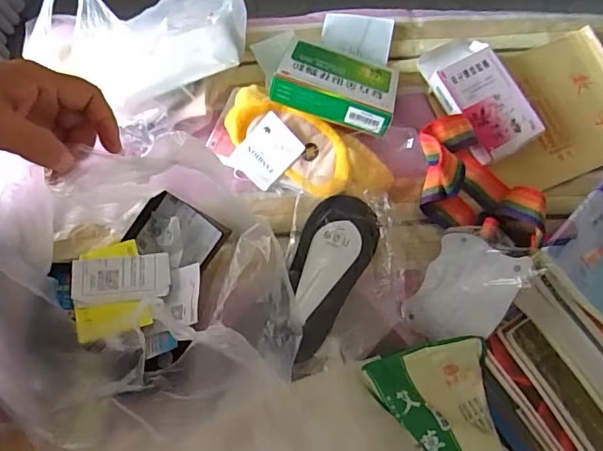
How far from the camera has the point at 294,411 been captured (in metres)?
0.502

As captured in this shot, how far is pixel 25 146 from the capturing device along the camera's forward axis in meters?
0.300

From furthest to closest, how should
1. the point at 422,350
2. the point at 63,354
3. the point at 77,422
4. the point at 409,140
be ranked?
the point at 409,140
the point at 422,350
the point at 63,354
the point at 77,422

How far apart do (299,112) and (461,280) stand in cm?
28.2

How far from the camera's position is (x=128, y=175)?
0.348 m

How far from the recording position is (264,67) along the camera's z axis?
69.7 centimetres

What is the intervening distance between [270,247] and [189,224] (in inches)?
5.79

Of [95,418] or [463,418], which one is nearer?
[95,418]

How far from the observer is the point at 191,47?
0.613 meters

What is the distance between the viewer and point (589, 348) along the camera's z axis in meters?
0.465

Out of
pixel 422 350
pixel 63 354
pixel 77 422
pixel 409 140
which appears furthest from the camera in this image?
pixel 409 140

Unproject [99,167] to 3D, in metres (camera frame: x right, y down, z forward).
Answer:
(-0.143, -0.041, 0.342)

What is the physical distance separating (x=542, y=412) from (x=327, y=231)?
29.3 cm

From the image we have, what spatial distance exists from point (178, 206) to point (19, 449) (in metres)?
0.328

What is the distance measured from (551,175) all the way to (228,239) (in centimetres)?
43.8

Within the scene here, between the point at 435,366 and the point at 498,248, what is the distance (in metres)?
0.153

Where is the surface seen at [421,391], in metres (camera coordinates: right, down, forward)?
(0.127, 0.176, 0.512)

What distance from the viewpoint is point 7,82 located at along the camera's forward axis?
0.967ft

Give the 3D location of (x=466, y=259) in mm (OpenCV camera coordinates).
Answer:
(168, 35, 491)

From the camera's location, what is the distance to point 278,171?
613 mm

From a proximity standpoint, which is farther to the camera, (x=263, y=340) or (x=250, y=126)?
(x=250, y=126)

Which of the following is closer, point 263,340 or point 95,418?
point 95,418

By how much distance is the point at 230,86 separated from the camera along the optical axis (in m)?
0.669
